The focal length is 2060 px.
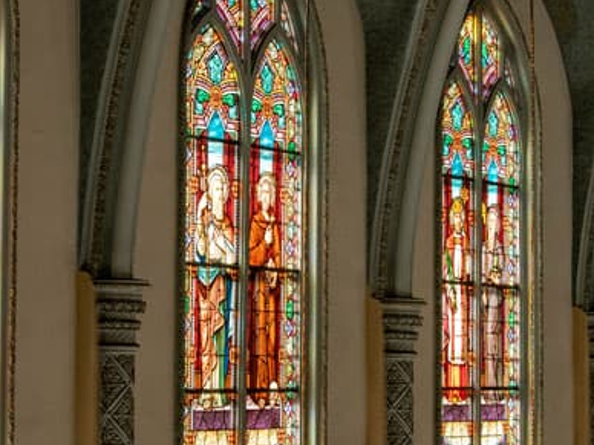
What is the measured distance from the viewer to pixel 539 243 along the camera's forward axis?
21014mm

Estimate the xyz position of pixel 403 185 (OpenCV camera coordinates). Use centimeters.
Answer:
(94, -32, 1823)

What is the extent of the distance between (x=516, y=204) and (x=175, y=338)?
6031 millimetres

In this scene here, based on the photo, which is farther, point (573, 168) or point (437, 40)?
point (573, 168)

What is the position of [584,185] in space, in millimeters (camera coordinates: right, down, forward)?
(2956, -379, 21354)

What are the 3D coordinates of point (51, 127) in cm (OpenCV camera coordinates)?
(-176, -68, 1475)

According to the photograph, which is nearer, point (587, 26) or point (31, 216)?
point (31, 216)

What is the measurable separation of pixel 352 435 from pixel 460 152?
3.45m

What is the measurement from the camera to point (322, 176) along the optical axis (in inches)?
693

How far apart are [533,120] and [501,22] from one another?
111cm

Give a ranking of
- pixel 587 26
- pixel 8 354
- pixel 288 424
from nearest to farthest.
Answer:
pixel 8 354, pixel 288 424, pixel 587 26

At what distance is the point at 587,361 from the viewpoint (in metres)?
21.8

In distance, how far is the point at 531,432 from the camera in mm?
20907

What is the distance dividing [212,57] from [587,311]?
6766 millimetres

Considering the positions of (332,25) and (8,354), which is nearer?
(8,354)

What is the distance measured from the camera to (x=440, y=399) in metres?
19.3

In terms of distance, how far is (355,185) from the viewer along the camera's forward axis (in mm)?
18020

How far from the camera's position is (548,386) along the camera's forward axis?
21271 mm

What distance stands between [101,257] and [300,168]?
3.04 metres

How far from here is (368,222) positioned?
1816 centimetres

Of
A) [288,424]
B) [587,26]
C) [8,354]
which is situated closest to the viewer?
[8,354]

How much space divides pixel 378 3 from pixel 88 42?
12.4ft

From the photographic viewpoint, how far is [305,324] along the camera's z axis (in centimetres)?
1750
